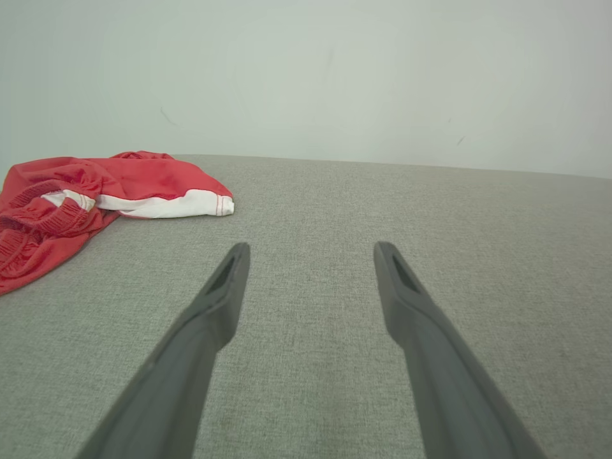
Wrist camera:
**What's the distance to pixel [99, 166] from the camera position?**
33.6 centimetres

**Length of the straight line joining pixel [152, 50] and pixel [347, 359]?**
62.2 centimetres

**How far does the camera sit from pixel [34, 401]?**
16.5 centimetres

